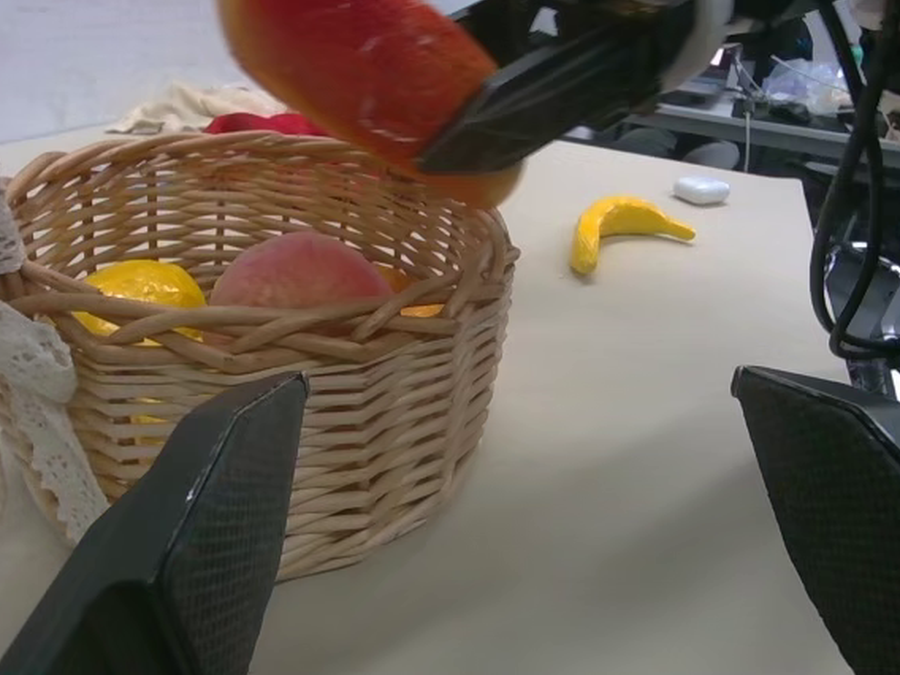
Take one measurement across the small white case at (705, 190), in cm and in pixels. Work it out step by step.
Real size ≈ 5.8 cm
Endpoints: (674, 190), (729, 190)
Apparent size = 729 − 674 = 55 px
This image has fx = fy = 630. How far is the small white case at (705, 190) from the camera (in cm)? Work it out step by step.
Distance from the camera = focal length × real size / apparent size = 630 × 5.8 / 55 = 66.4 cm
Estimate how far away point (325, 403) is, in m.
0.196
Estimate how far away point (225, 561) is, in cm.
6.7
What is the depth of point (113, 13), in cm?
74.5
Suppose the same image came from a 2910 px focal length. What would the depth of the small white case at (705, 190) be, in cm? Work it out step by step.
Distance from the camera = focal length × real size / apparent size = 2910 × 5.8 / 55 = 306.9 cm
